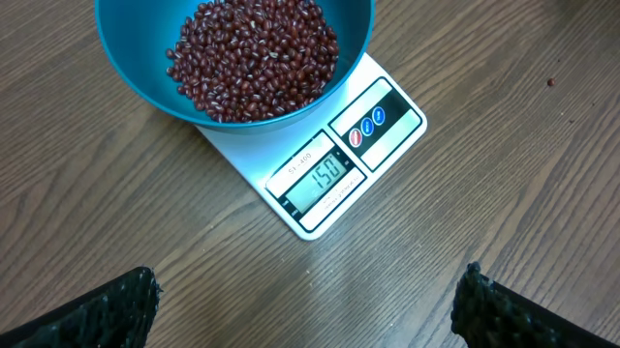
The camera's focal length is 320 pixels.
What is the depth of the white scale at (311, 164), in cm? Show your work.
Actual span ≈ 15.3 cm
Edges: (253, 187), (382, 68)
Apparent span = sqrt((382 - 253)^2 + (187 - 68)^2) = 176 px
Distance = focal length * actual span / apparent span = 320 * 15.3 / 176 = 27.8 cm
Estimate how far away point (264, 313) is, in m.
0.252
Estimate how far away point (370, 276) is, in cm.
26.3
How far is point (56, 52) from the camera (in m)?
0.285
